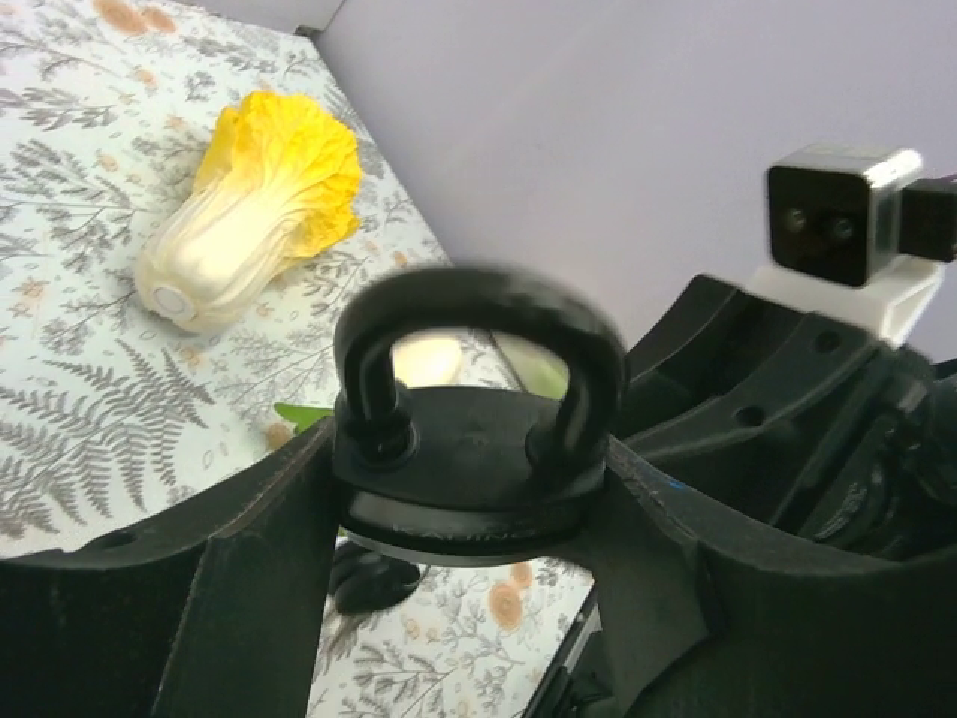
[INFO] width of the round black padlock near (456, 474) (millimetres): 51
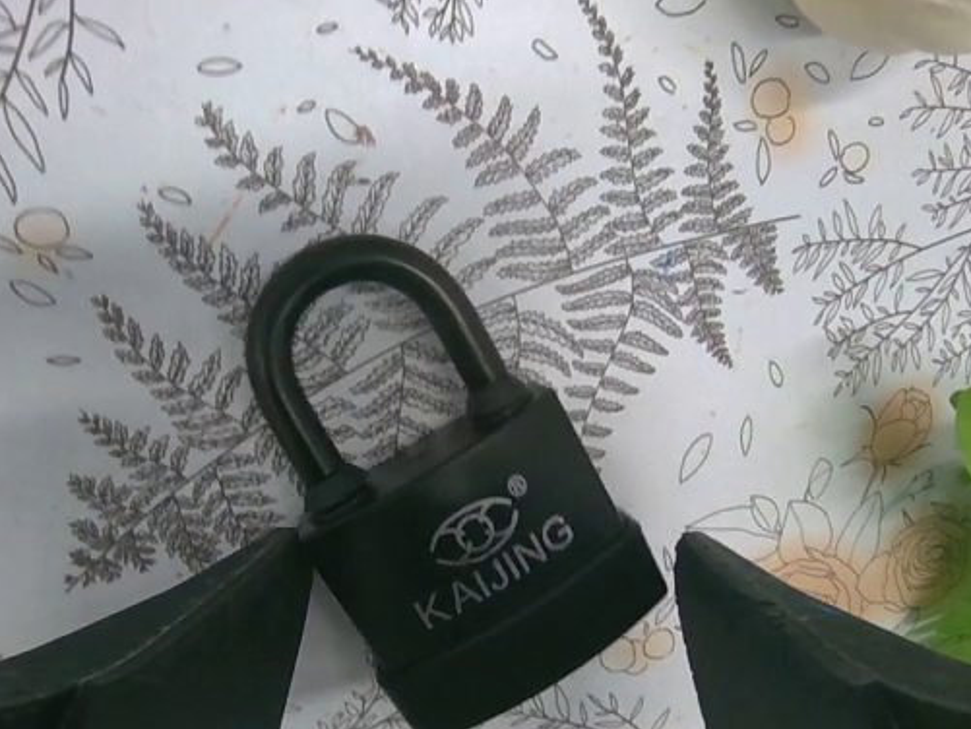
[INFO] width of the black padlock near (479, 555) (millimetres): 50
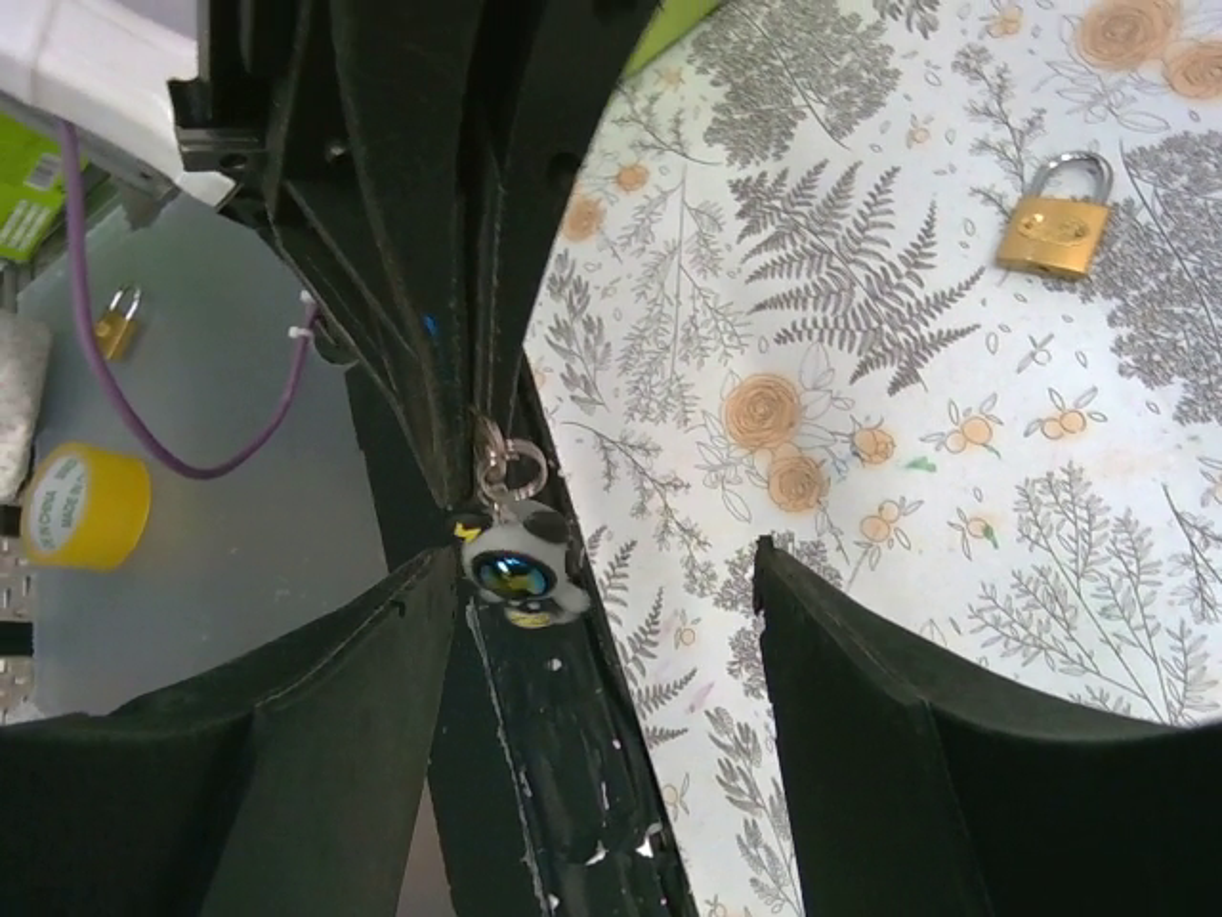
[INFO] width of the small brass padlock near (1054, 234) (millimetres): 35
